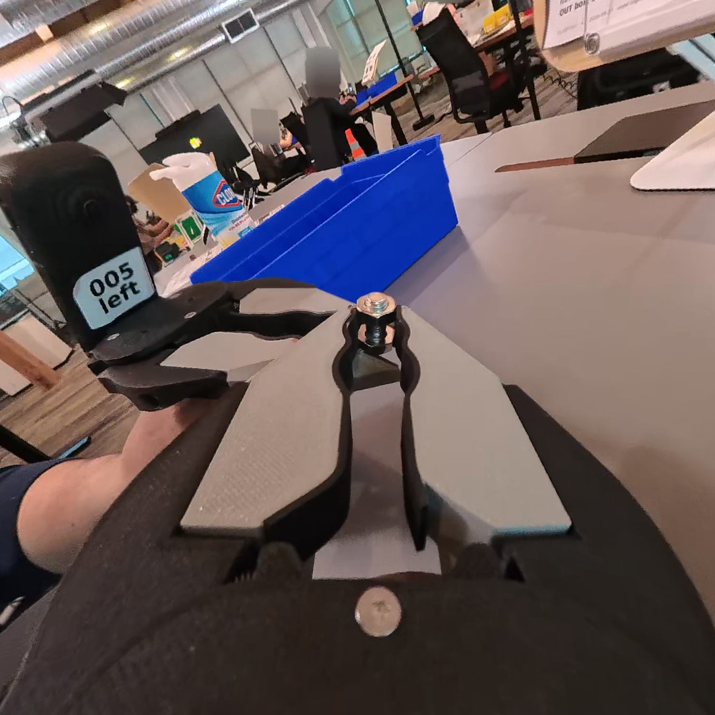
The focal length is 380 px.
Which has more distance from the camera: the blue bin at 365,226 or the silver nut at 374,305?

I'd go with the blue bin.

